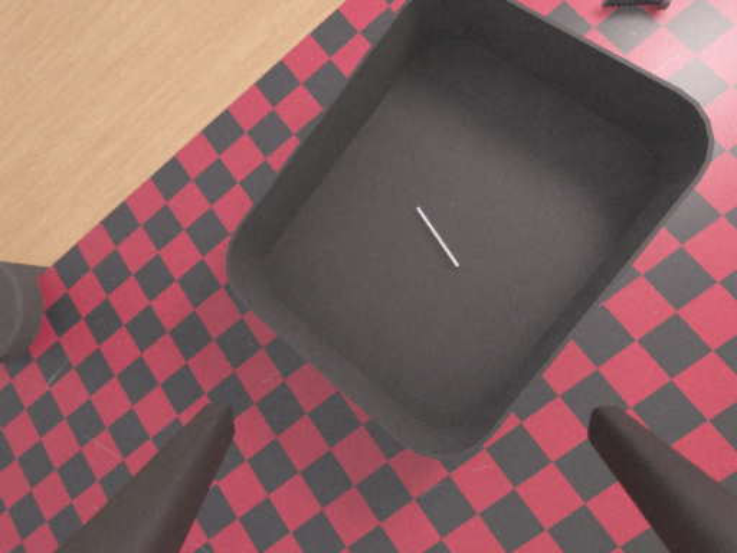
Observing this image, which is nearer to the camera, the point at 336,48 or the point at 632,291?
the point at 632,291

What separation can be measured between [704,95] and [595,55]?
9.5 centimetres

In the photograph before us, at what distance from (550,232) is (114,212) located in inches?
13.71

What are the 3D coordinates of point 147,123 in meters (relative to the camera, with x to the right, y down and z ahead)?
(-0.590, -0.410, 1.085)

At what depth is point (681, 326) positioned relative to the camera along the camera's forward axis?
0.825 ft

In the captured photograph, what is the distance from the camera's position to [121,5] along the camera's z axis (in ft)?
3.75

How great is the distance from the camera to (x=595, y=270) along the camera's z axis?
26.2cm

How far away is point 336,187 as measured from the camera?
304 mm

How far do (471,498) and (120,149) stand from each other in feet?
3.98

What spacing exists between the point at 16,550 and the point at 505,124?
513 millimetres

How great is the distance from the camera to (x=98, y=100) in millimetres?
1127

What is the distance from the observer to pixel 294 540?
28.9cm

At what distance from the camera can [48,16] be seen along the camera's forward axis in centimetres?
119.5

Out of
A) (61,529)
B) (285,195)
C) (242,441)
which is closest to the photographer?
(285,195)

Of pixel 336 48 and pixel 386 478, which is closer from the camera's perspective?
pixel 386 478

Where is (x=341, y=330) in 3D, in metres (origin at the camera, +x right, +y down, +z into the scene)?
(-0.019, 0.039, 0.293)

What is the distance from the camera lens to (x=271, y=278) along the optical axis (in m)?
0.31

